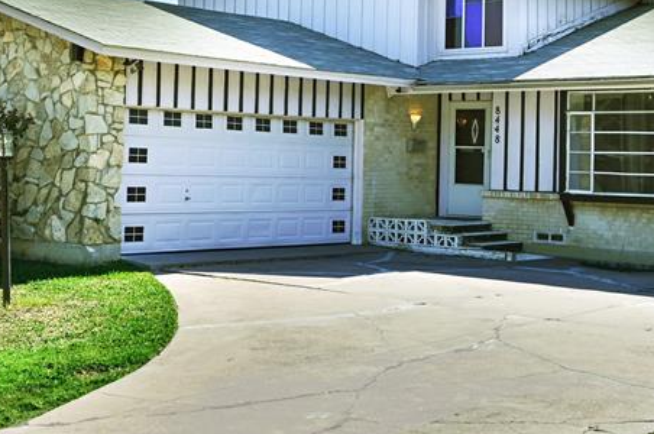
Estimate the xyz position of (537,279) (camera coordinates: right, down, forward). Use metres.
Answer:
(2.88, 0.86, 13.46)

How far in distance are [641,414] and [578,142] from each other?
1063 centimetres

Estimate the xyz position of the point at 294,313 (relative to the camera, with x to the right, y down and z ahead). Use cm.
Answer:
(-32, 99, 1061)

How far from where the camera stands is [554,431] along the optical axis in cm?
599

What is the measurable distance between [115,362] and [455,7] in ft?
43.0

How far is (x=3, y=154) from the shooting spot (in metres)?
10.9

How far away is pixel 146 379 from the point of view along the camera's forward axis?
770 cm

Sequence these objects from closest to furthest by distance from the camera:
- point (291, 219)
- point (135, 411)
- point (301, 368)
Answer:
point (135, 411), point (301, 368), point (291, 219)

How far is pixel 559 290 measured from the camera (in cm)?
1245

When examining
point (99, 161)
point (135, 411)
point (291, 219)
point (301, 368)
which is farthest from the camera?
point (291, 219)

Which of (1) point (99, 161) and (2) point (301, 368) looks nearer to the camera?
(2) point (301, 368)

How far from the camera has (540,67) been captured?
1678 centimetres

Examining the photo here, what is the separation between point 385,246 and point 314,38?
4.80 metres

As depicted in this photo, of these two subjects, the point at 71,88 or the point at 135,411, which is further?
the point at 71,88

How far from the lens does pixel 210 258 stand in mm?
15079

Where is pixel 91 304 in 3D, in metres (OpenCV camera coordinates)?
(-2.38, 0.88, 10.69)

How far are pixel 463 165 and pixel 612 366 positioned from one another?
1137cm

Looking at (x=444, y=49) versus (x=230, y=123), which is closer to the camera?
(x=230, y=123)

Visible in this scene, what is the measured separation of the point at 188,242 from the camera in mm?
15822

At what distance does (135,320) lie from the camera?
32.0 ft

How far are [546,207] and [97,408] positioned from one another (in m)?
11.5

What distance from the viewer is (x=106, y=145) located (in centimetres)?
1454

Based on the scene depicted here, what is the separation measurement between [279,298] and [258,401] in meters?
4.65
